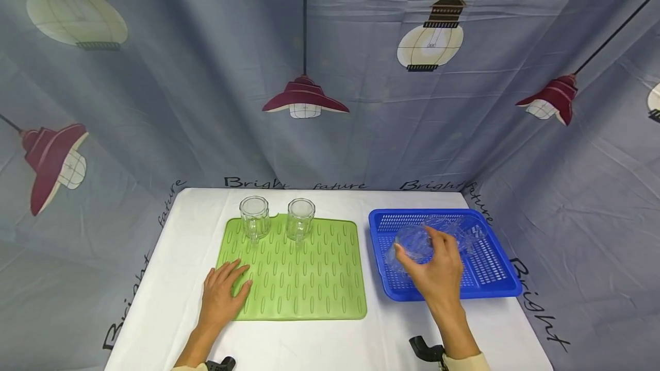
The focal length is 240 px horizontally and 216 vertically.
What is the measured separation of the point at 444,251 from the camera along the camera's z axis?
447 millimetres

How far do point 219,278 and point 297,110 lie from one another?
495 mm

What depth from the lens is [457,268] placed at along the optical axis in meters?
0.44

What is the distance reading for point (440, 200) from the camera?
34.76 inches

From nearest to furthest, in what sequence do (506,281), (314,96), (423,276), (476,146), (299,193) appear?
1. (423,276)
2. (314,96)
3. (506,281)
4. (476,146)
5. (299,193)

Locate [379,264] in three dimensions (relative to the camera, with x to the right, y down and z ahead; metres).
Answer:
(0.141, 0.219, 0.608)

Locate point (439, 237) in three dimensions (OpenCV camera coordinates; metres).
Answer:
(0.229, 0.113, 0.479)

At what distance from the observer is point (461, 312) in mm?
428

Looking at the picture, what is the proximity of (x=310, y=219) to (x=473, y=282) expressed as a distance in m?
0.51

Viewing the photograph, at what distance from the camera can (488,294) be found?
65.3 centimetres

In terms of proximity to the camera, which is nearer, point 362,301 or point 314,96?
point 314,96

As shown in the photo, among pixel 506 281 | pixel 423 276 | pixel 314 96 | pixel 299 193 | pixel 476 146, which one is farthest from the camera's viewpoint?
pixel 299 193

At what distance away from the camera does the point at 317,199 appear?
2.836ft

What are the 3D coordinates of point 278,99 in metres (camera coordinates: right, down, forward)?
(-0.098, -0.213, 0.543)

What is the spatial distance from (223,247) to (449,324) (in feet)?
1.90

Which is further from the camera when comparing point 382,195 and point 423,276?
point 382,195

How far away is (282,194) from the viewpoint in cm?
85.2

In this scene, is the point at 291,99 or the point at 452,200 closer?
the point at 291,99

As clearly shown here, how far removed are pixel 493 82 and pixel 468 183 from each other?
45.6 cm

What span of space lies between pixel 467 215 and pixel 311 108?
548 millimetres

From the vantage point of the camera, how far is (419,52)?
18.44 inches

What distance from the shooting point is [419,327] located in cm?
60.6

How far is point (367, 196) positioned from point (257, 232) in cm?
40.9
